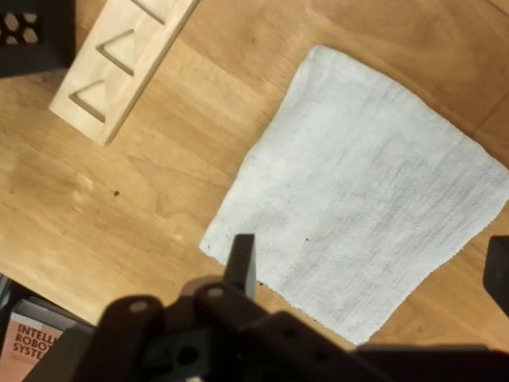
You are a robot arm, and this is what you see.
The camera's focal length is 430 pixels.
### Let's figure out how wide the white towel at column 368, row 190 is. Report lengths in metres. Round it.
0.20 m

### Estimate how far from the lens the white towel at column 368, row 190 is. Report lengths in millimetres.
379 mm

